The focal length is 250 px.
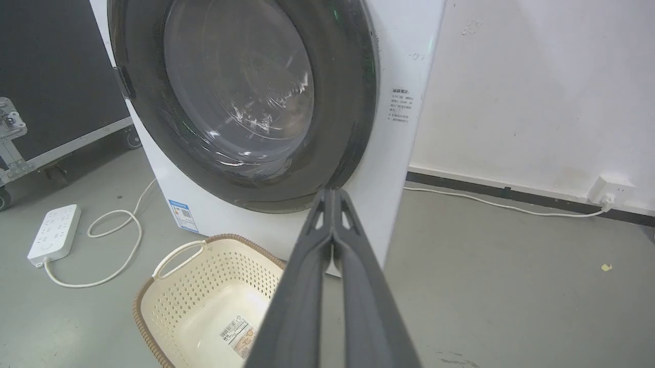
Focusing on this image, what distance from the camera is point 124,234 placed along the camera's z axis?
0.78 meters

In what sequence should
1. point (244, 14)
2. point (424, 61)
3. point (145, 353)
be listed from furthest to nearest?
point (145, 353) > point (244, 14) > point (424, 61)

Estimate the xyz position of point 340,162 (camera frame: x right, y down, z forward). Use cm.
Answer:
(2.2, -3.0, 38.4)

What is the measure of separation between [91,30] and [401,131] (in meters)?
1.28

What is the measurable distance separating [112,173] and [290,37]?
115.6cm

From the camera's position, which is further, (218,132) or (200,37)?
(218,132)

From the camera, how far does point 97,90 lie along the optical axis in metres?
1.00

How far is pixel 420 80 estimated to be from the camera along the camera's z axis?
329 mm

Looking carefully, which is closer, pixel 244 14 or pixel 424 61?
pixel 424 61

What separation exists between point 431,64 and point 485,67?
0.58 meters

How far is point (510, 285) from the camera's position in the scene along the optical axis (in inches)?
25.35

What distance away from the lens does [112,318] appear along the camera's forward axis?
1.849 feet

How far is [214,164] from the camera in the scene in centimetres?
51.6

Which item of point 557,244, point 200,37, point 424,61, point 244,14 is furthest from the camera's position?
point 557,244

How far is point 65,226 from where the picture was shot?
77.1 centimetres

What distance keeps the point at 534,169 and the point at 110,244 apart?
4.631ft

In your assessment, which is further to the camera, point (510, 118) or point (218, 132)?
point (510, 118)

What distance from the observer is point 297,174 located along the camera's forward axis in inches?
17.28

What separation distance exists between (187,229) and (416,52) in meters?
0.80

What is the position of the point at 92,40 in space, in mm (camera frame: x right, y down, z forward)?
(-921, -564, 935)

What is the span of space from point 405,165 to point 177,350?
0.57 m

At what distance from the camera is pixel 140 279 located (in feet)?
2.12

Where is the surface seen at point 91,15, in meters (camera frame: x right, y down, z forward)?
(-0.899, -0.646, 0.902)
